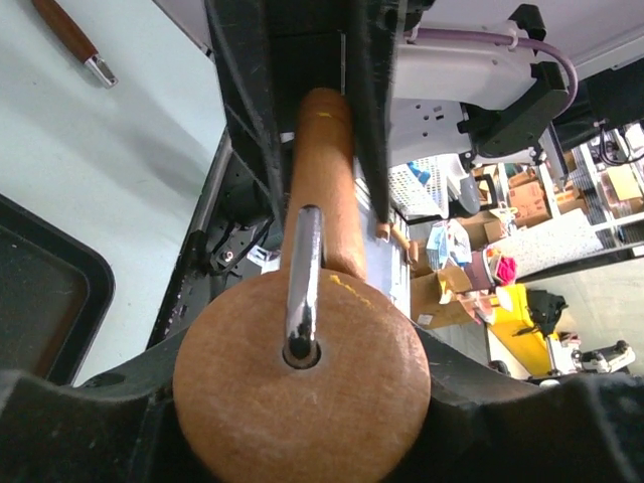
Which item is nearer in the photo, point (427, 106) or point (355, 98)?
point (355, 98)

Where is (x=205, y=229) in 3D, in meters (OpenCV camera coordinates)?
(-0.155, -0.015, 0.572)

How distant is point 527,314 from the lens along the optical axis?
4100 millimetres

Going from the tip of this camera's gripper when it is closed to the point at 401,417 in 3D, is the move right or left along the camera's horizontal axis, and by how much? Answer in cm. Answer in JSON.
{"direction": "right", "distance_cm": 1.8}

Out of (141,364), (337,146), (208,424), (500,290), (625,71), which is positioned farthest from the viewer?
(500,290)

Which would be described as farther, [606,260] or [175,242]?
[606,260]

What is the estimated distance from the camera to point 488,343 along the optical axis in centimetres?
413.0

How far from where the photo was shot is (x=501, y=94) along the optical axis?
15.18 inches

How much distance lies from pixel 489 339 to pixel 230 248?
4.066 meters

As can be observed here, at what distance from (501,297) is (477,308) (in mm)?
322

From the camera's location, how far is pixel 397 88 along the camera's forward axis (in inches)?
14.14

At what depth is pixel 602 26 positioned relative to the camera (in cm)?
68.1

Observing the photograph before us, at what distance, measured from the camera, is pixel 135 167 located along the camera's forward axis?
51.7 cm

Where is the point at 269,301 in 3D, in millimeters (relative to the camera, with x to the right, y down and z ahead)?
(-9, 10, 75)

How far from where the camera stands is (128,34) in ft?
1.859

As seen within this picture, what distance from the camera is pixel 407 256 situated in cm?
110.0

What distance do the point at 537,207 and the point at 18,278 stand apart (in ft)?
14.521

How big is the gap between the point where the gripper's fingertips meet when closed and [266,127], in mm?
69

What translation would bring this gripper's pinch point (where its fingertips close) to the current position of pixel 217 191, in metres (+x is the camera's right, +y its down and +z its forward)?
(-0.141, -0.088, 0.460)

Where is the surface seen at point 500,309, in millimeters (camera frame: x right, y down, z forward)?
(1618, 617, 3955)

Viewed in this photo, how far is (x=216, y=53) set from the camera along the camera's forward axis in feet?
0.626

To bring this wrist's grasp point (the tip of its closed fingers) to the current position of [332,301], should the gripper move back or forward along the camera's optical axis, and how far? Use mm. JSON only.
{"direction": "back", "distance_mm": 74}

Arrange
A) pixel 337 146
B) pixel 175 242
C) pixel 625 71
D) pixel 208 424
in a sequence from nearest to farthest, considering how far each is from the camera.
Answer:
1. pixel 208 424
2. pixel 337 146
3. pixel 175 242
4. pixel 625 71

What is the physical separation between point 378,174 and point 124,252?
15.16 inches

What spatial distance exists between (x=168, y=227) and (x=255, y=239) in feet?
0.446

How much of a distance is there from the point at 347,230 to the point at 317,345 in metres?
0.073
